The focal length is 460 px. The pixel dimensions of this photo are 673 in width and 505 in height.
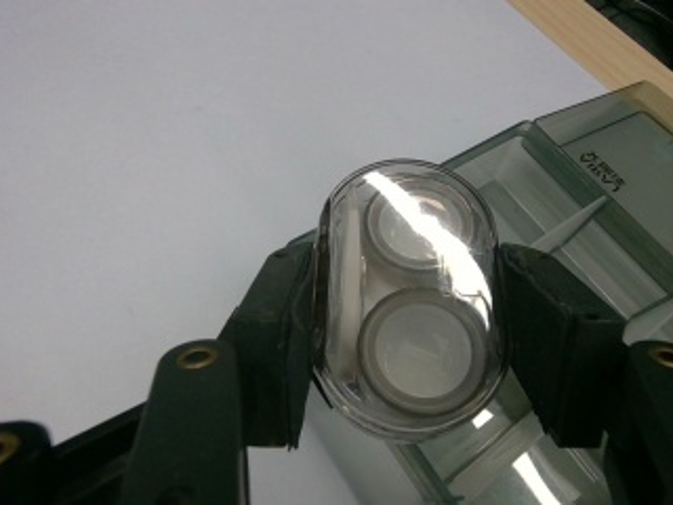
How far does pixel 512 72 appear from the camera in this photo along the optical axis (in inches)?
10.92

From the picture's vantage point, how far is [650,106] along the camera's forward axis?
0.261 metres

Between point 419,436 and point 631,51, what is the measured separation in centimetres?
37.8

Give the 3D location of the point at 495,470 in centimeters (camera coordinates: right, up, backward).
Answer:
(5.9, -8.1, -16.6)

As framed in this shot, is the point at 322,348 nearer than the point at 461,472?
Yes

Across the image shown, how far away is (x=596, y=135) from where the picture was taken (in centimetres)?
23.8

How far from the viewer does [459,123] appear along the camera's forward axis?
0.253 metres

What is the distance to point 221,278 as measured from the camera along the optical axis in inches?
7.77

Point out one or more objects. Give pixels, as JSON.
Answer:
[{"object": "small clear case", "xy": [409, 329]}]

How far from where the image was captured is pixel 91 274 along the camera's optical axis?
19.4 centimetres

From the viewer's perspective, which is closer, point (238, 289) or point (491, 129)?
point (238, 289)

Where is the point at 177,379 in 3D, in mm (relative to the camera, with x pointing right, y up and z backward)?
(-21, -17, -63)

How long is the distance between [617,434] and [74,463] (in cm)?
7.7

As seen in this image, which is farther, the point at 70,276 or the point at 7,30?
the point at 7,30

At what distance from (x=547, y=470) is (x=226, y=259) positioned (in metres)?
0.154

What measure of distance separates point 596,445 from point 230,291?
0.498 feet

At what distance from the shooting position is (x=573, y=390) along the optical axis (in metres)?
0.068

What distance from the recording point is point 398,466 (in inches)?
6.56
